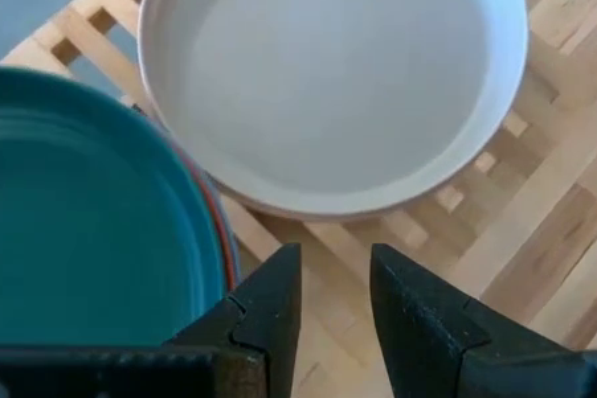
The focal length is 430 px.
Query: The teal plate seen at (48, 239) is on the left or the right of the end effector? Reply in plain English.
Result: Left!
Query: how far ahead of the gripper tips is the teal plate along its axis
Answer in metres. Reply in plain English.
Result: 0.061 m along the approach axis.
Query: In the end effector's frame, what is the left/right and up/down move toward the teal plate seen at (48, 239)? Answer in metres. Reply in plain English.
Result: Go 0.115 m left and 0.025 m down.
